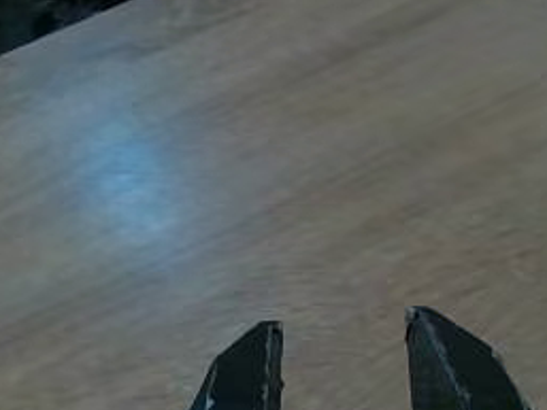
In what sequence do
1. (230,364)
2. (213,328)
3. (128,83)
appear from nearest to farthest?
1. (230,364)
2. (213,328)
3. (128,83)

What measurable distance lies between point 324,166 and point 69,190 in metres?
0.113

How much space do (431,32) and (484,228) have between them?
0.138m

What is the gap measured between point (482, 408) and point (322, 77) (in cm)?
31.9

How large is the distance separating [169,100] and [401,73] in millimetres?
109

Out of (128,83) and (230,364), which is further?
(128,83)

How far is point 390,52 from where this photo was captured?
1.298 feet

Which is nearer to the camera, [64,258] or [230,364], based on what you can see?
[230,364]

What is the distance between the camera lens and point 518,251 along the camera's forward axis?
278mm

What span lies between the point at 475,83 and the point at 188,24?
0.175 metres

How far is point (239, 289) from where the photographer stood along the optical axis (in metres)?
0.298

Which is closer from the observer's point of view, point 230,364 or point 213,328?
point 230,364

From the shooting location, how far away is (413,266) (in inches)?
11.21

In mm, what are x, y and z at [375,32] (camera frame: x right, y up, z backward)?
(48, 81, -411)

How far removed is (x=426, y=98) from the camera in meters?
0.359

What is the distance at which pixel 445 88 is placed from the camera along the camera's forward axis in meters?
0.361

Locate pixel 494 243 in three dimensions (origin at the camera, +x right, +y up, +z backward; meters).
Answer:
(0.072, -0.012, -0.283)

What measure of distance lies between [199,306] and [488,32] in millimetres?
187

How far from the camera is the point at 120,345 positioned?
292 millimetres

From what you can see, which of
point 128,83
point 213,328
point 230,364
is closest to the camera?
point 230,364

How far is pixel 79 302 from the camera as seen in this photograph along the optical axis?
31.3 cm

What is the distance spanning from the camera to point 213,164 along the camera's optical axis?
1.181 feet

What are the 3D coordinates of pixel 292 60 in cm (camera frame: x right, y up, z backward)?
(0.9, 6.8, -41.1)
